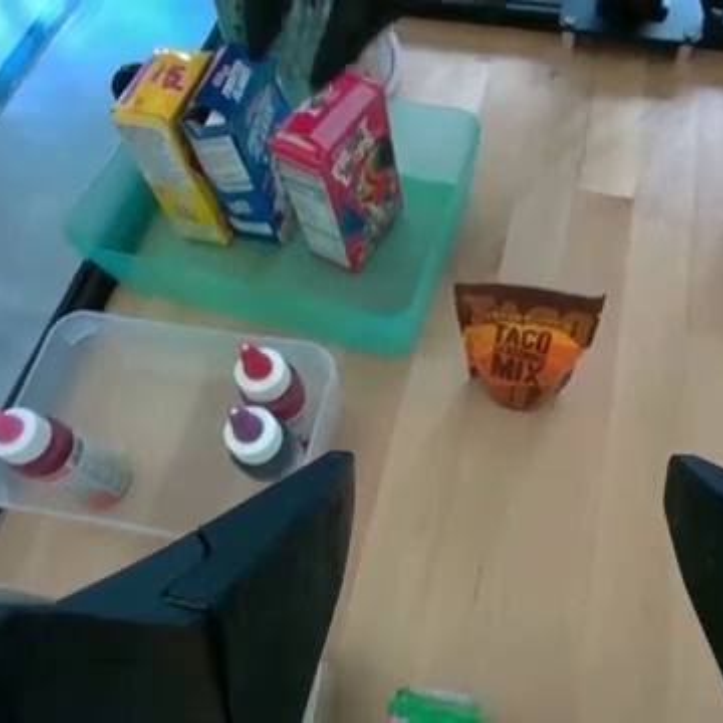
Prompt: If one sentence says the taco mix pouch at (523, 350) is not left of centre and another says the taco mix pouch at (523, 350) is not right of centre, which sentence is correct, the first or the second?
Response: the first

Prompt: Sharing only one half of the picture, left or right, which half would mostly show the taco mix pouch at (523, 350)?
Response: right

